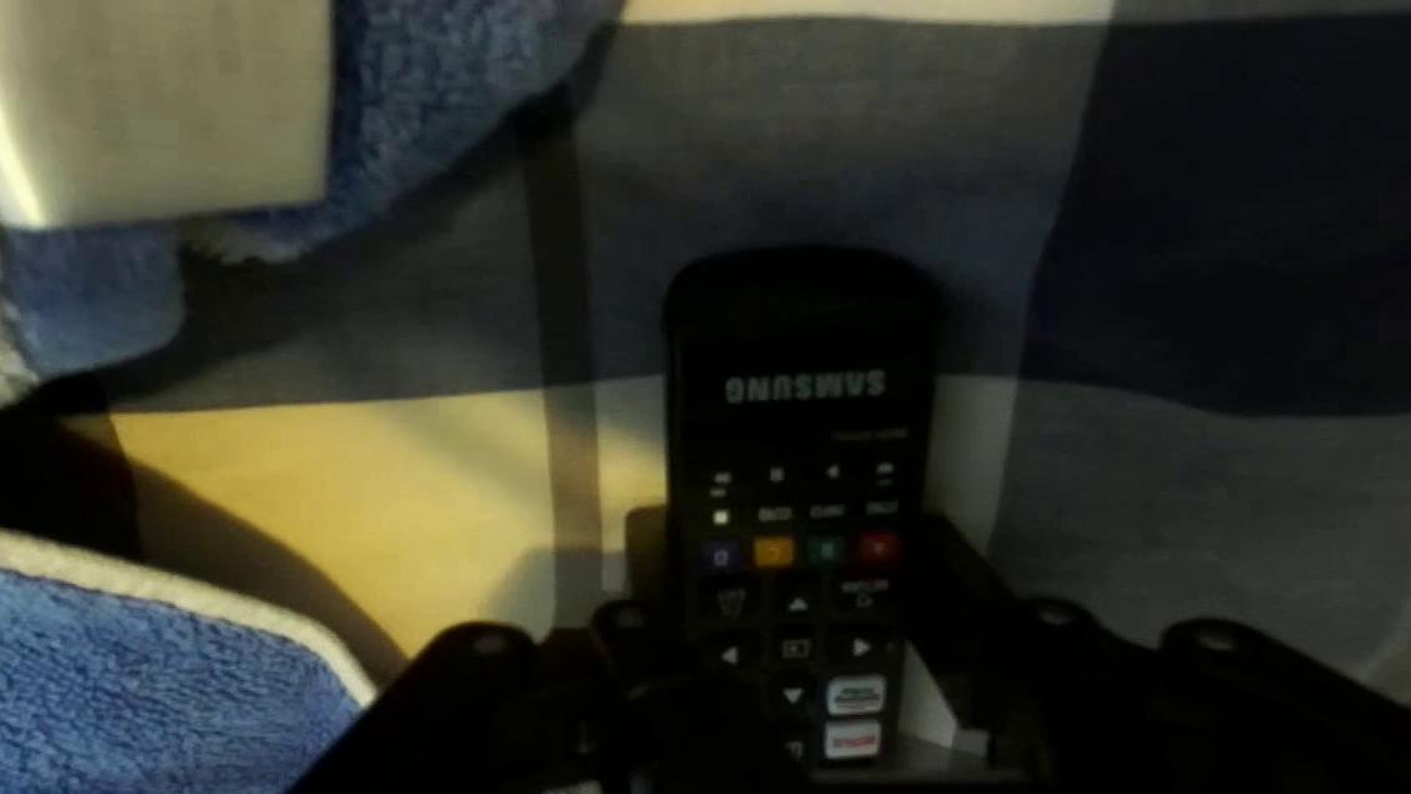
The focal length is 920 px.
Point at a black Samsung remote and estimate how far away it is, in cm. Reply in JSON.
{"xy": [804, 320], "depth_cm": 13.2}
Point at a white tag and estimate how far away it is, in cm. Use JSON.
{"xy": [144, 104], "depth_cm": 8.8}
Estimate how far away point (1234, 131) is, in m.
0.119
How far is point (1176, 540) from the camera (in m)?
0.152
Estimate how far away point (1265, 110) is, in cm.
11.7
